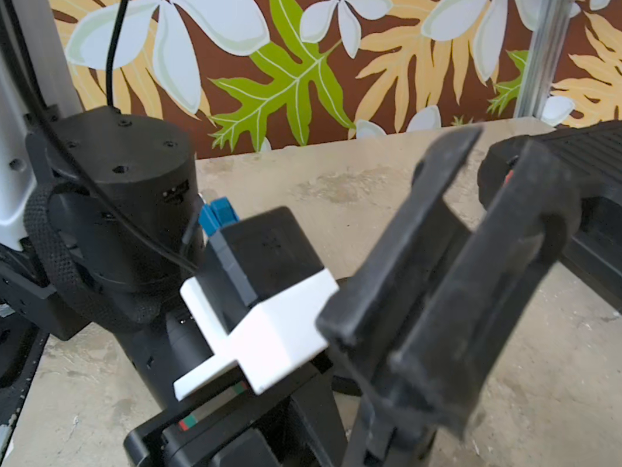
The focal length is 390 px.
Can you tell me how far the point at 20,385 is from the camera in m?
0.316

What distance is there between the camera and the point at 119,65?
59.9cm

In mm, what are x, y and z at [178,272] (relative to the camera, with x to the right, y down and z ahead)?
(-64, 19, 203)

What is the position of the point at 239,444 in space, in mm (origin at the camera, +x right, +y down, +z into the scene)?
(-28, 79, 154)

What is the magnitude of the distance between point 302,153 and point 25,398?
439 mm

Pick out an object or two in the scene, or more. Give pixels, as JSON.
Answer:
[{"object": "clip", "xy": [451, 289]}]

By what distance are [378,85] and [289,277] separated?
0.619 metres

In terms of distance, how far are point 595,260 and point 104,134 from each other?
1.171 feet

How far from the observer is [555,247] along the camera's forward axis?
6.7cm

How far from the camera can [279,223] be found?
131 mm

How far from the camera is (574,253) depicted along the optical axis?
0.330 metres

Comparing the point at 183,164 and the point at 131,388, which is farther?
the point at 131,388

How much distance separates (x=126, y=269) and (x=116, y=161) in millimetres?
45

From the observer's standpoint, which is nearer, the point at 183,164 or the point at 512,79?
the point at 183,164

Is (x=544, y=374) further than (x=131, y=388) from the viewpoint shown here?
No

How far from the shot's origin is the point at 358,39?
637 mm

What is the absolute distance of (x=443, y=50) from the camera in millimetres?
670

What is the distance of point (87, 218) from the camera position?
0.181 m
